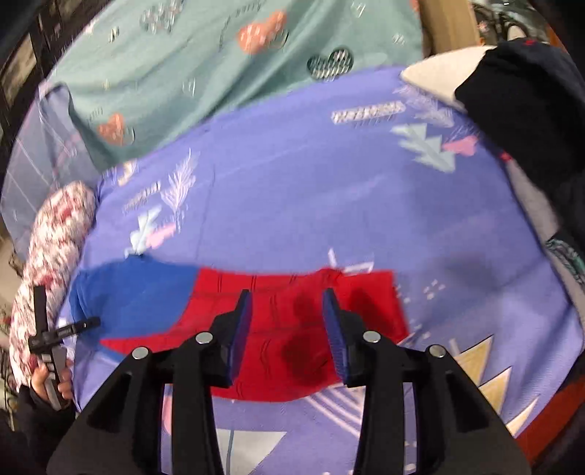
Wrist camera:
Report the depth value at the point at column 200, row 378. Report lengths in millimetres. Maybe 57 millimetres.
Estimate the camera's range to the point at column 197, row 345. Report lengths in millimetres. Roughly 72 millimetres from the viewpoint.
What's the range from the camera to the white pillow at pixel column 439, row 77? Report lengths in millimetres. Close to 323 millimetres.
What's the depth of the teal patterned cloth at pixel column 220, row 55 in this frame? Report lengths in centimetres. It's about 45.7 centimetres away.
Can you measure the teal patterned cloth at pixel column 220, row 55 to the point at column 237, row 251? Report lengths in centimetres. 56.9 centimetres
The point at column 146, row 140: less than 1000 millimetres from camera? yes
